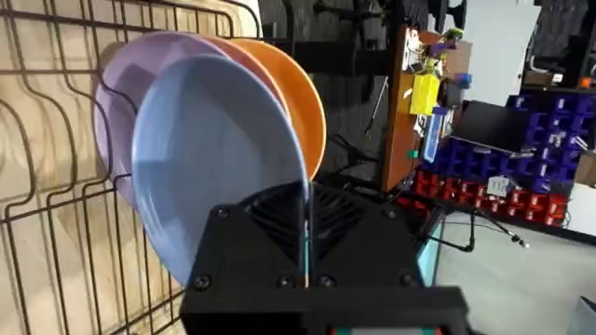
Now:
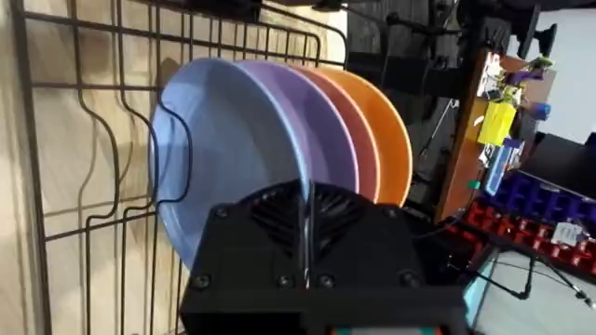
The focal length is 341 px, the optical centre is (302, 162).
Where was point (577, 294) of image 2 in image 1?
[513, 238]
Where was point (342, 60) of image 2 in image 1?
[257, 37]
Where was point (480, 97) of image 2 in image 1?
[405, 70]
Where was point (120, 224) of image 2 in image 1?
[44, 213]
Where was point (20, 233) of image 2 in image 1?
out of view
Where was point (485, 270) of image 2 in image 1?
[435, 232]
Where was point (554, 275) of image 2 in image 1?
[492, 225]
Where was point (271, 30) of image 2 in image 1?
[178, 9]
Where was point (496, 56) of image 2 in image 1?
[414, 31]
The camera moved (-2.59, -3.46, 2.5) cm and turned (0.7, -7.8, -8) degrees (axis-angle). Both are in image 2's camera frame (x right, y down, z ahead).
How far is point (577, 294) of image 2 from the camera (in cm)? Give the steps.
Match in image 1: (513, 238)
Lens distortion: small
With the camera's turn undone = (513, 238) rotated by (-0.7, 7.8, 8) degrees = (569, 285)
Parallax in y = 285 - 294 = -9 px, too small to triangulate
Depth ~ 167.7 cm
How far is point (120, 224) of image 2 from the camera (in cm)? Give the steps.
Match in image 1: (44, 213)
Lens distortion: small
With the camera's turn undone = (44, 213) rotated by (-0.7, 7.8, 8) degrees = (106, 182)
Parallax in y = 182 - 224 = -42 px
Pixels from centre = 182 - 162 = 20 px
Depth = (focal length * move down - pixels from centre * move ahead) / parallax = (341 * (-3.46) - 20 * 2.5) / (-42) = (-1179.86 - 50) / (-42) = -1229.86 / (-42) = 29.3 cm
